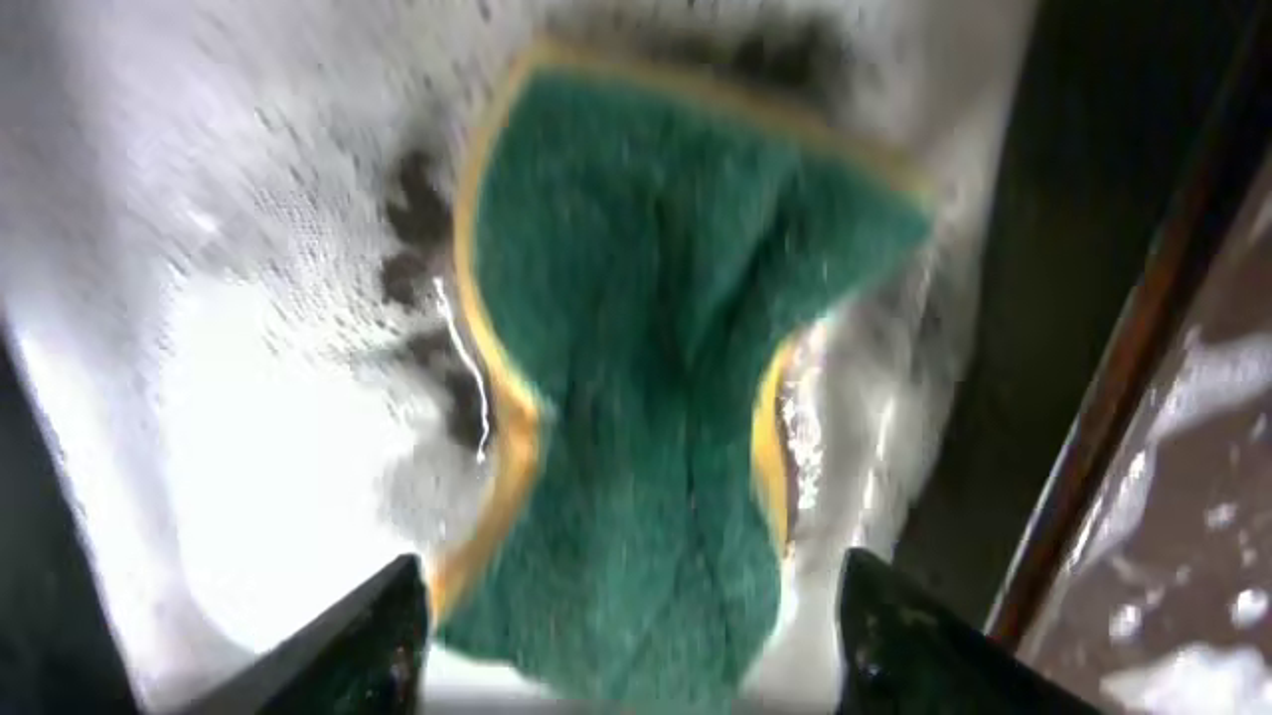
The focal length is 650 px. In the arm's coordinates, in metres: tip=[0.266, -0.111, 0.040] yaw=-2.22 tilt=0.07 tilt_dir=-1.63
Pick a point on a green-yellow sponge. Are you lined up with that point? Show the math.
Green-yellow sponge: pixel (656, 378)
Going straight down, the gripper lands at: (628, 508)
Offset right in the image ≈ 0.004 m
Offset up in the image ≈ 0.023 m
Image right, in the arm's axes = (cos(yaw), sin(yaw)) = (cos(-2.22), sin(-2.22)) = (-0.605, -0.797)
Image up, in the arm's axes = (-sin(yaw), cos(yaw)) = (0.797, -0.605)
Move = offset right × image right + offset up × image up = 0.004 × (-0.605, -0.797) + 0.023 × (0.797, -0.605) = (0.016, -0.017) m
Goal = tip + move = (0.266, -0.111) + (0.016, -0.017) = (0.282, -0.128) m
Distance to move = √(0.016² + (-0.017)²) = 0.023 m
Lined up (within 0.02 m)? 0.023 ≥ 0.02, so no
